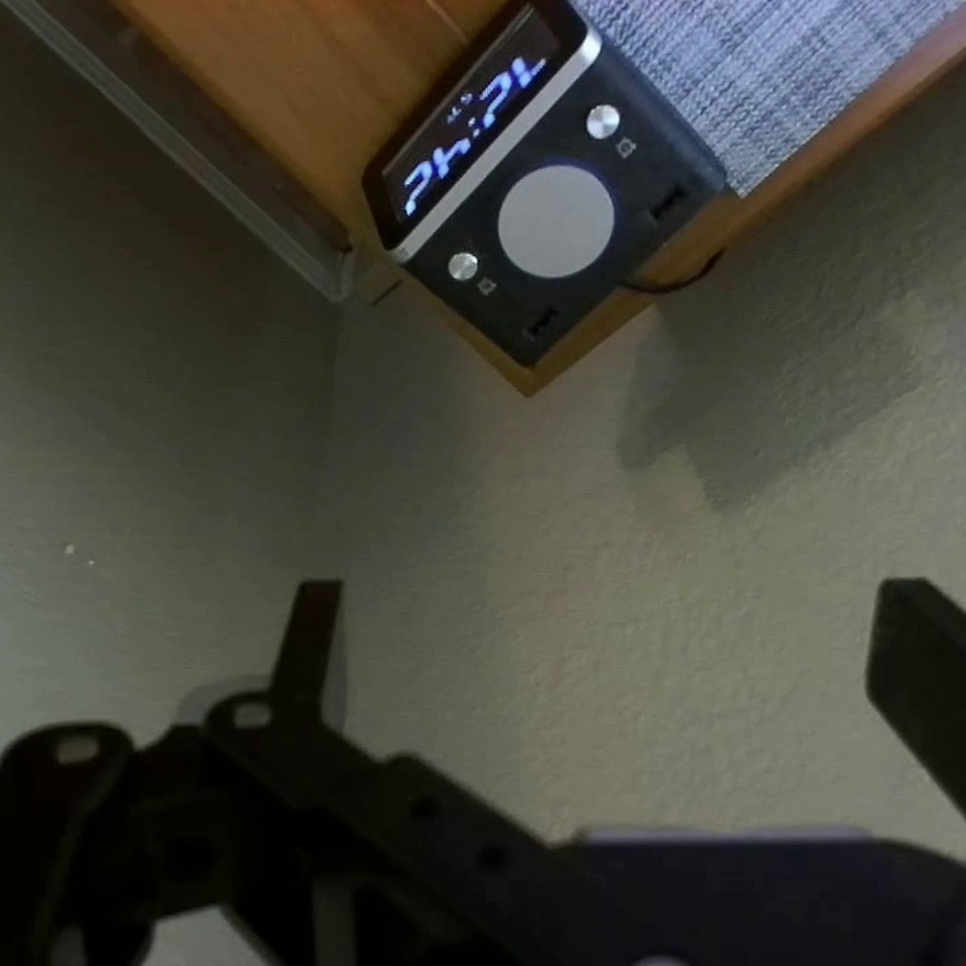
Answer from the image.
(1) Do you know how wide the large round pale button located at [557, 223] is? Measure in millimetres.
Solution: Approx. 39 millimetres
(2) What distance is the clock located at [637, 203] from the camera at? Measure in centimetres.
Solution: Approx. 33.1 centimetres
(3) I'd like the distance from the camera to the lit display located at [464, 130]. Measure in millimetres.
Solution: Approx. 343 millimetres
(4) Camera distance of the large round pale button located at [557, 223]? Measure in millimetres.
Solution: Approx. 332 millimetres
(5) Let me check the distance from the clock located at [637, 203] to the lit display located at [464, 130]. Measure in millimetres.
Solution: Approx. 66 millimetres
